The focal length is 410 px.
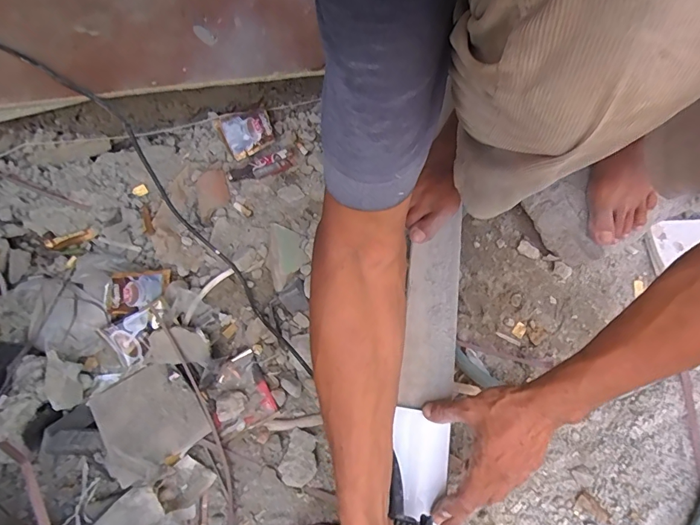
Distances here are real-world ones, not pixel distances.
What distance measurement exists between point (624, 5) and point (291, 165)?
0.58m

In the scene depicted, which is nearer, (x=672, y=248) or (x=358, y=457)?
(x=358, y=457)

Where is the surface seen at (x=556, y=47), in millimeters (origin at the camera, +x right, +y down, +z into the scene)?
(85, -89, 170)

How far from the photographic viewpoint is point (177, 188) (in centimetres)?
67.3

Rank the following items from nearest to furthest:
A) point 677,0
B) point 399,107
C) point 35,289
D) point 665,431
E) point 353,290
point 677,0 < point 399,107 < point 353,290 < point 665,431 < point 35,289

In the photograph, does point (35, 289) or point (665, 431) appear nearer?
point (665, 431)

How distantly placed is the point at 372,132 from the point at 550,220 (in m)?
0.48

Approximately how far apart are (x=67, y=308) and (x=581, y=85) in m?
0.68

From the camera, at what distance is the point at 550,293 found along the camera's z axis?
0.64 meters

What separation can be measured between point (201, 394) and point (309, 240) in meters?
0.28

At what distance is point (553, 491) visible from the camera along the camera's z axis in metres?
0.53

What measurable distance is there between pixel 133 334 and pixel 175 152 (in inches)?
11.92

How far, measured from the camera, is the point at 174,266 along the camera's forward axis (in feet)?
2.15

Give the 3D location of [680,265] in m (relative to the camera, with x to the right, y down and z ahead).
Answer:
(0.273, 0.002, 0.340)

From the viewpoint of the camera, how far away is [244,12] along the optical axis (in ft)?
2.05

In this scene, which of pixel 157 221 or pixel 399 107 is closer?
pixel 399 107

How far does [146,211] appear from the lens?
26.43 inches

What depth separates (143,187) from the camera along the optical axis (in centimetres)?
67.8

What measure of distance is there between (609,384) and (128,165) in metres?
0.71

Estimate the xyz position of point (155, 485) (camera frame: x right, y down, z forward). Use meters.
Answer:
(-0.250, 0.286, 0.528)

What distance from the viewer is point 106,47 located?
61.0 centimetres

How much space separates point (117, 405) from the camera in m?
0.59

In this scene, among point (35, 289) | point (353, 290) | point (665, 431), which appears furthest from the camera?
point (35, 289)
